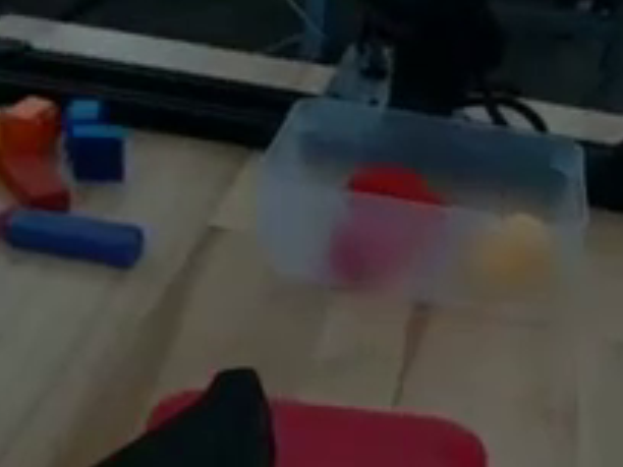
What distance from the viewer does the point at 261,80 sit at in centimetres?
82.5

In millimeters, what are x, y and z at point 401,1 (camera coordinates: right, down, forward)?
(61, -154, 657)

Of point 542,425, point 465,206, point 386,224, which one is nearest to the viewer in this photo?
point 542,425

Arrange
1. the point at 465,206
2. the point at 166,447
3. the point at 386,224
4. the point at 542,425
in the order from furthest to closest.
the point at 465,206, the point at 386,224, the point at 542,425, the point at 166,447

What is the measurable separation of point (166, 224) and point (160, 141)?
0.117 meters

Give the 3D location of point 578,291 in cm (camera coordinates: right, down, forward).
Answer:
(16.4, 3.6, 59.3)

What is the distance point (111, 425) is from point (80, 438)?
15 millimetres

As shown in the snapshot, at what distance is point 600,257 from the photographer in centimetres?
62.8

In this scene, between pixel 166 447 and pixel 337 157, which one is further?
pixel 337 157

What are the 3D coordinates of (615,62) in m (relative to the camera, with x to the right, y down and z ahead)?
(1.013, -0.569, 3.219)

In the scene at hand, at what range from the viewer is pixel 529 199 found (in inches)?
25.48

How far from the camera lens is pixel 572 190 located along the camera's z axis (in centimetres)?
59.0

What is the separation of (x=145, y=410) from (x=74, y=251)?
14.3 cm

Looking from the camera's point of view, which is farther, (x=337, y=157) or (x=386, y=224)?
(x=337, y=157)

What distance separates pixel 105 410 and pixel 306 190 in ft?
0.542

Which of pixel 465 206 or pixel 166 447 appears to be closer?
pixel 166 447

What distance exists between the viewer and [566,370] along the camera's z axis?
52.1 centimetres

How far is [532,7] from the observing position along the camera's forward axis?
353.2 cm

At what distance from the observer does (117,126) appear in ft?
2.216

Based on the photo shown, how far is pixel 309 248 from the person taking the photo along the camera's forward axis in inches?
22.63

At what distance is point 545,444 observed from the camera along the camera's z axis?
1.543 ft

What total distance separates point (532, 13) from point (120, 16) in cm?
142.1

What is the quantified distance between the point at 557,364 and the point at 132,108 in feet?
1.248
